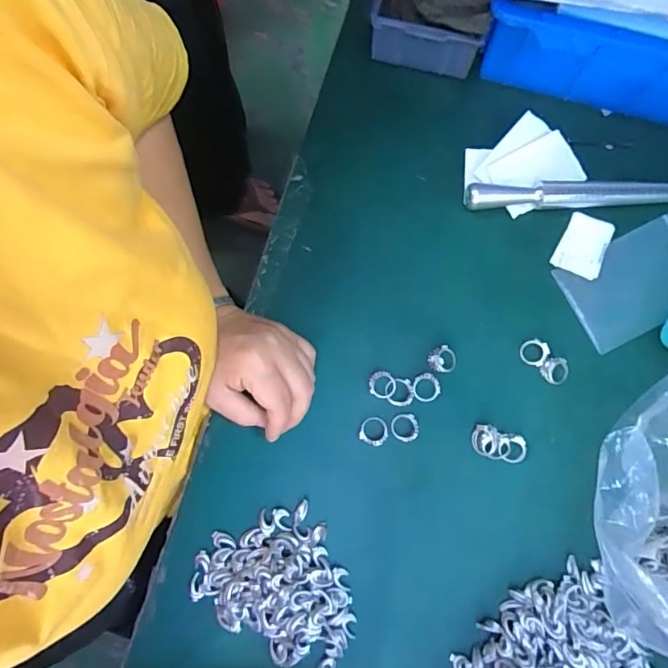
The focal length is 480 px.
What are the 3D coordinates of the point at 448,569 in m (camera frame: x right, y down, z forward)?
(0.089, 0.183, 0.372)

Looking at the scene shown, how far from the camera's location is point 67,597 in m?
0.26

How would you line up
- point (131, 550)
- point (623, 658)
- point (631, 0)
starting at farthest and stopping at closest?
point (623, 658) → point (631, 0) → point (131, 550)

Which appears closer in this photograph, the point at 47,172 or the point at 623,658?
the point at 47,172

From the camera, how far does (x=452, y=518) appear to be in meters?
0.38

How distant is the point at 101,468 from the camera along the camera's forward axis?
0.24m

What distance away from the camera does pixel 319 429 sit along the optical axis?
39.1cm

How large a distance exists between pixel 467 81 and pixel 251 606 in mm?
480

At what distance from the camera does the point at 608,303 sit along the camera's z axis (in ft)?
1.31

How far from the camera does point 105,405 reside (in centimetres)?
24.9

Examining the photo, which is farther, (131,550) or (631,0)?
(631,0)

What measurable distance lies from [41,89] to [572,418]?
1.318ft

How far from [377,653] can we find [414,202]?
14.40 inches

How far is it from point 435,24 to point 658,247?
26.6 cm

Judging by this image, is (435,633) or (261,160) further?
(261,160)

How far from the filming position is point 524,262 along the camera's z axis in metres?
0.41

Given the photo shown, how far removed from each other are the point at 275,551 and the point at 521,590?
0.627 feet

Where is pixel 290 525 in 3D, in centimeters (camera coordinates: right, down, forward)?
(-3.4, 15.0, 37.5)

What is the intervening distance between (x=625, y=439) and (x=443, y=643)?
0.22m

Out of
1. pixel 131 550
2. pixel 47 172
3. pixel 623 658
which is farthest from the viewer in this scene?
pixel 623 658

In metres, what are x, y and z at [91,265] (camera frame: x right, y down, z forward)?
(-0.102, -0.029, 0.202)

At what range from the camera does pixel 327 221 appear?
420mm

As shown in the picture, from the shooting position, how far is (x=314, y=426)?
0.39 metres
